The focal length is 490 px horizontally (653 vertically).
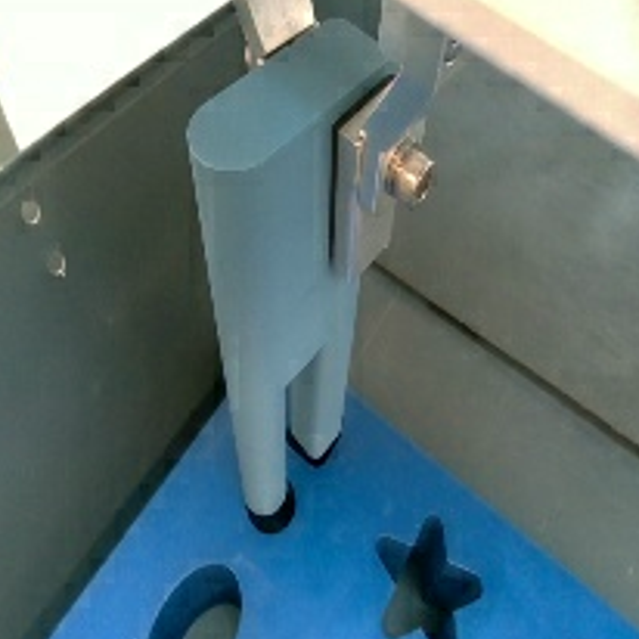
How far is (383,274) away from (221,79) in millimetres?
162

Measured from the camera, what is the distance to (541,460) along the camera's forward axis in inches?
11.48

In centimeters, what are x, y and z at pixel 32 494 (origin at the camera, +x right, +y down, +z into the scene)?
(-12.7, 5.8, 20.9)

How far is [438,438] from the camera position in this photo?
0.964 ft

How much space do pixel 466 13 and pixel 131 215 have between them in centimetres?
18.4

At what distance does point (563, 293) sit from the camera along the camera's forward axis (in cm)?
30.2

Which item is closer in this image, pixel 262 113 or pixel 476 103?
pixel 262 113

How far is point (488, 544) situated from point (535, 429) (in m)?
0.11

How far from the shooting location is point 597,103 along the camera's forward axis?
0.207ft

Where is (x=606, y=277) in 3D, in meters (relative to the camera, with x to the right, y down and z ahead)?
(0.171, -0.019, 0.292)

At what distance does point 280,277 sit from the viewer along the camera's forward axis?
132 mm

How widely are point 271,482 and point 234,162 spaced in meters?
0.12

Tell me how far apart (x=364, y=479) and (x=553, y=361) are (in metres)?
0.15

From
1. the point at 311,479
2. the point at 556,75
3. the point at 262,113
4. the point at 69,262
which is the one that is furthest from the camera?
the point at 311,479

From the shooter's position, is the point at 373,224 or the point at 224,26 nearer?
the point at 373,224

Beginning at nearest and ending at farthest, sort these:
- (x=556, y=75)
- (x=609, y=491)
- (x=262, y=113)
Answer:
(x=556, y=75) → (x=262, y=113) → (x=609, y=491)

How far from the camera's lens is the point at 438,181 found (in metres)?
0.33

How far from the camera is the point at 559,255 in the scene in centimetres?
30.2

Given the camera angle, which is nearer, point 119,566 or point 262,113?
point 262,113

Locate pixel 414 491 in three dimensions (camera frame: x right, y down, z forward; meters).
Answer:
(0.043, 0.059, 0.225)

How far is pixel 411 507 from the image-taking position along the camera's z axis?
0.727 feet

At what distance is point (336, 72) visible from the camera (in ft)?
0.39

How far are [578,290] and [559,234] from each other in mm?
28
